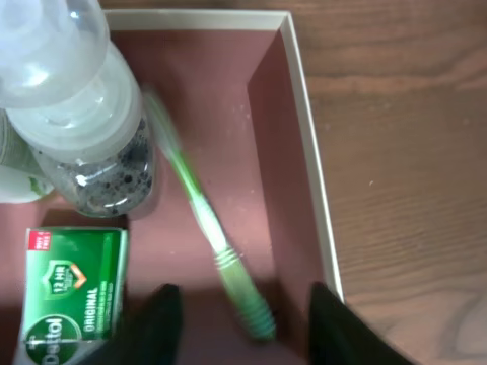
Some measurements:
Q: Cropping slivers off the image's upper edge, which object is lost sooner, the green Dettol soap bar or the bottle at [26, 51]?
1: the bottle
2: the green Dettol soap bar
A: 1: the bottle
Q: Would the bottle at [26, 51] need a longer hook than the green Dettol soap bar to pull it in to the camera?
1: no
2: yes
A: 1: no
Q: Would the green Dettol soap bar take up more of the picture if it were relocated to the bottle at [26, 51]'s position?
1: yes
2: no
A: 1: yes
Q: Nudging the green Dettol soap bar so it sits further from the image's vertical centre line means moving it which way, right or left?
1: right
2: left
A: 2: left
